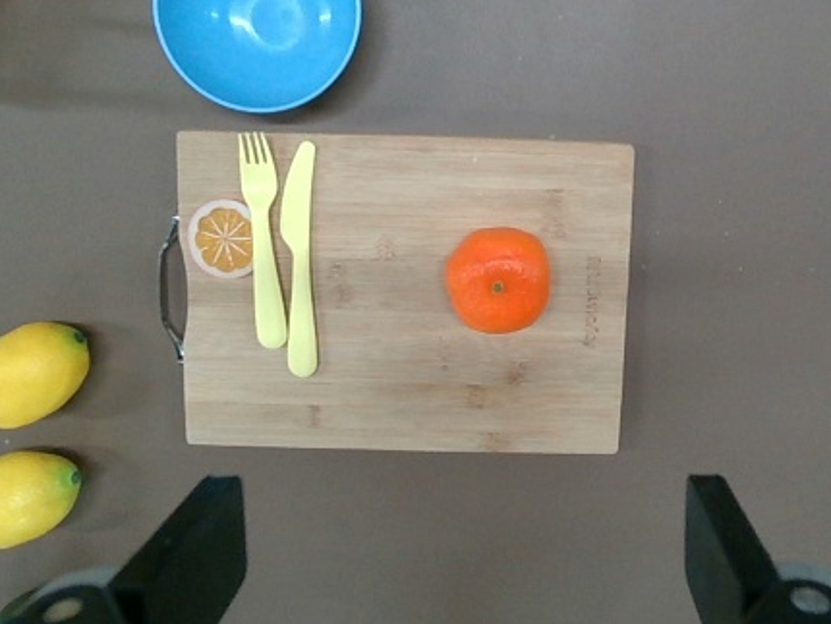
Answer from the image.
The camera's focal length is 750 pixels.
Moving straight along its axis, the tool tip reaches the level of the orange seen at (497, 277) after 331 mm.
